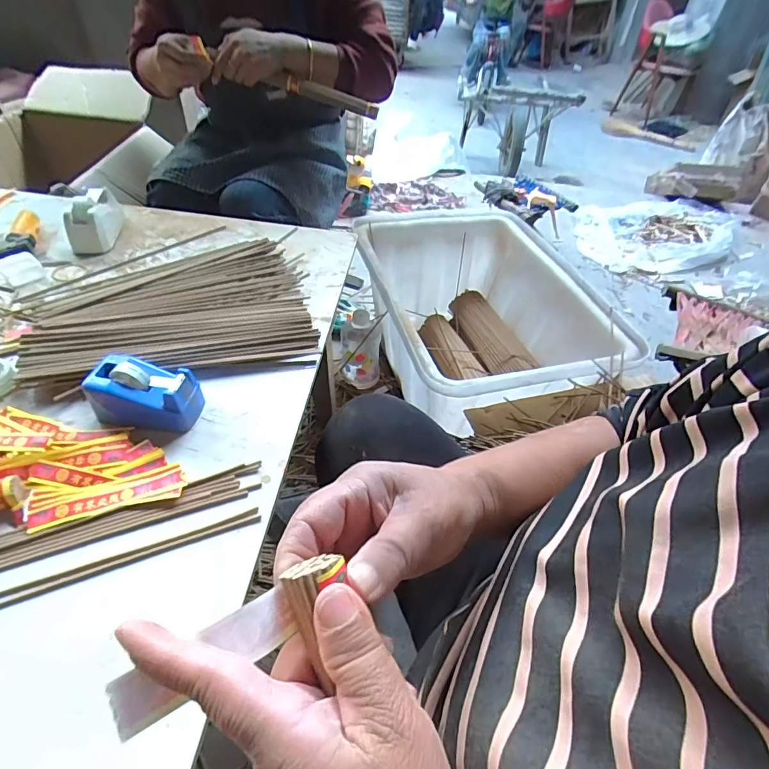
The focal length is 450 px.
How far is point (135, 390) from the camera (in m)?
0.43
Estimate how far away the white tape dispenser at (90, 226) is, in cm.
70.6
